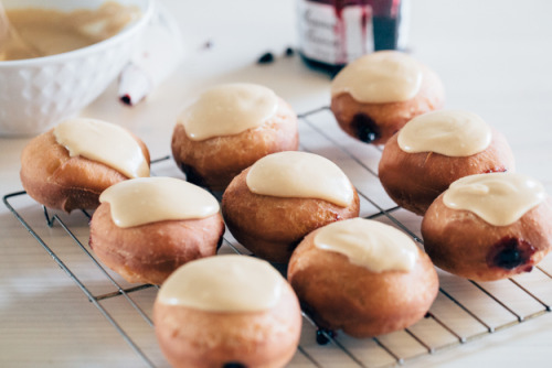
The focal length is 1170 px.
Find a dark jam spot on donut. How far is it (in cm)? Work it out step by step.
Position in the image: (510, 253)
Endpoints: (487, 257), (535, 250)
Size in the image = sqrt((535 - 487)^2 + (257 - 250)^2) = 49 px
Real size: about 2.7 cm
Distance from the camera = focal length * real size / size in the image = 1170 * 2.7 / 49 = 64.5 cm
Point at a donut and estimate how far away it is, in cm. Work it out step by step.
Position in the image: (362, 278)
Endpoints: (289, 264), (437, 291)
Size in the image = sqrt((437 - 289)^2 + (291 - 264)^2) = 150 px
Real size: about 8.0 cm
Distance from the camera = focal length * real size / size in the image = 1170 * 8.0 / 150 = 62.4 cm
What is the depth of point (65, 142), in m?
0.733
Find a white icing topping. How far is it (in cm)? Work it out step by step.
Position in the image: (224, 284)
Endpoints: (161, 287), (284, 282)
Size in the image = sqrt((284 - 161)^2 + (287 - 282)^2) = 123 px
Real size: about 6.3 cm
Distance from the camera = focal length * real size / size in the image = 1170 * 6.3 / 123 = 59.9 cm
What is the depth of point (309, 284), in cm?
63.2
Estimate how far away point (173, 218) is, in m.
0.664
